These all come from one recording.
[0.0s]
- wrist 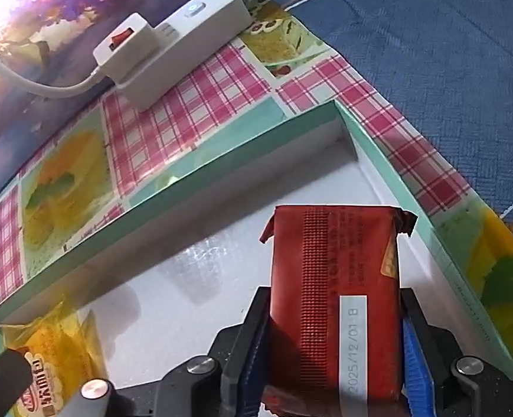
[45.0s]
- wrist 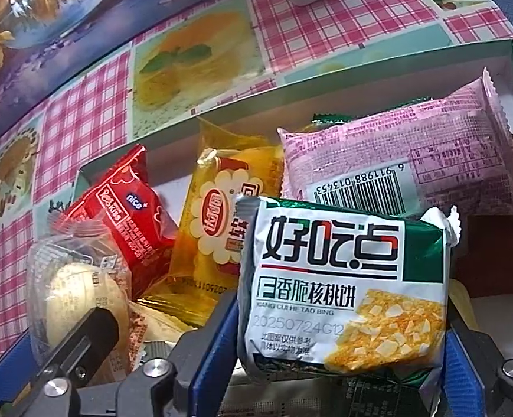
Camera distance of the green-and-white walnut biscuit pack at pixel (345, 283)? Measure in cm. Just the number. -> 9.9
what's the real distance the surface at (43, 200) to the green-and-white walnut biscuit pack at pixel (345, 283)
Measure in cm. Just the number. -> 29.3
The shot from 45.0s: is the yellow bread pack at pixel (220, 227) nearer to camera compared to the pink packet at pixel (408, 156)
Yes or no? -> no
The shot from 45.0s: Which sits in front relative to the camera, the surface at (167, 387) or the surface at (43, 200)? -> surface at (167, 387)
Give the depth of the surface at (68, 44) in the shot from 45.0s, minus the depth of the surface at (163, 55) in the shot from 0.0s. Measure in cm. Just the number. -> 6.8
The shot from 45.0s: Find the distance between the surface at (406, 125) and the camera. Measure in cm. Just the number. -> 12.4
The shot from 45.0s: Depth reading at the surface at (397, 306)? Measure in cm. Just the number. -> 9.2
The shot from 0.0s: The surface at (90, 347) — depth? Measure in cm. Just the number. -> 19.6
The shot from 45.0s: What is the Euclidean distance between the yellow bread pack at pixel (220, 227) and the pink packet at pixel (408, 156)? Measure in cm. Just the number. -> 8.3
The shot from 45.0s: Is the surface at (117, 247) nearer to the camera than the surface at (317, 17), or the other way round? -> surface at (117, 247)
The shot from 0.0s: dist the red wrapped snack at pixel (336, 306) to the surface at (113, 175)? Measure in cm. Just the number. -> 20.2
